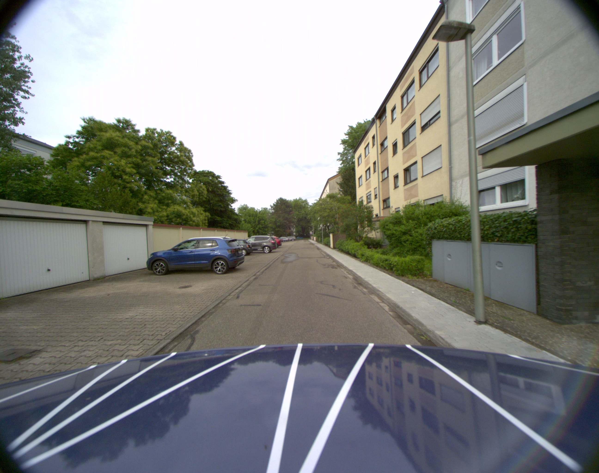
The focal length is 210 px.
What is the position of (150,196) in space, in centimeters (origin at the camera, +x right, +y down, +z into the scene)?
(-1293, -367, 1815)

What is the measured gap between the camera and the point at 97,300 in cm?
593

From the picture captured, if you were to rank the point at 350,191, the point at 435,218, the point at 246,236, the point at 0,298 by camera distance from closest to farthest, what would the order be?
the point at 0,298, the point at 435,218, the point at 246,236, the point at 350,191

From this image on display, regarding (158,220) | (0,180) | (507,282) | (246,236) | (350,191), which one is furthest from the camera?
(350,191)

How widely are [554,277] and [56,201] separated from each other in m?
19.1

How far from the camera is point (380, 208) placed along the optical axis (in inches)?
814

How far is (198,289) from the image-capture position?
7131 millimetres

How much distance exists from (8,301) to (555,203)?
12001mm

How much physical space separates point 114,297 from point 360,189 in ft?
87.3

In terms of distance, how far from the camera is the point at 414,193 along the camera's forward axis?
14395mm

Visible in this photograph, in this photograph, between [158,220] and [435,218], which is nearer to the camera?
[435,218]

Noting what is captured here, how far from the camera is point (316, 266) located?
1135cm

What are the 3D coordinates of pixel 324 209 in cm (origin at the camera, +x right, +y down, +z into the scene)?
(242, -305, 2167)

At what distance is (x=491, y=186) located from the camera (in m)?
8.55

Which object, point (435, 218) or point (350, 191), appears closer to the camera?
point (435, 218)

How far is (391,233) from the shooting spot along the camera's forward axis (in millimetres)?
9434

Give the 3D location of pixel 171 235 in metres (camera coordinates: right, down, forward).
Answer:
(-8.10, -0.23, 13.21)

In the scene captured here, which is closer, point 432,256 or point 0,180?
point 432,256

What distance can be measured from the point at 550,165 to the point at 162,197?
23.2m

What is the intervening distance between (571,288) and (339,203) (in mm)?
20491

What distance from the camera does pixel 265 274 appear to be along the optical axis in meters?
9.37

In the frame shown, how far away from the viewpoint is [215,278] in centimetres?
870

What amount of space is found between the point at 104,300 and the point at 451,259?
9.24 metres
